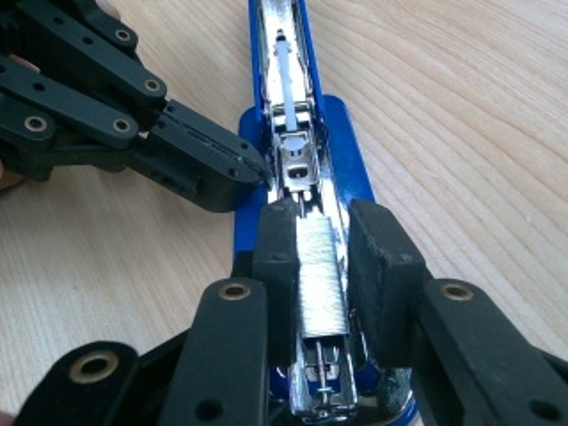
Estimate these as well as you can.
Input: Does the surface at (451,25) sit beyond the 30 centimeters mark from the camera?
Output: no
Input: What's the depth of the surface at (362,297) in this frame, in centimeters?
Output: 8.0 centimeters
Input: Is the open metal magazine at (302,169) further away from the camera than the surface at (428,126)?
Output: no
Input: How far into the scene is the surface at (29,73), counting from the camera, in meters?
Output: 0.109 meters
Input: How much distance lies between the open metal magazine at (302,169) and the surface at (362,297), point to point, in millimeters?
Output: 50 millimeters
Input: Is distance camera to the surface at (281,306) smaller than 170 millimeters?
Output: yes
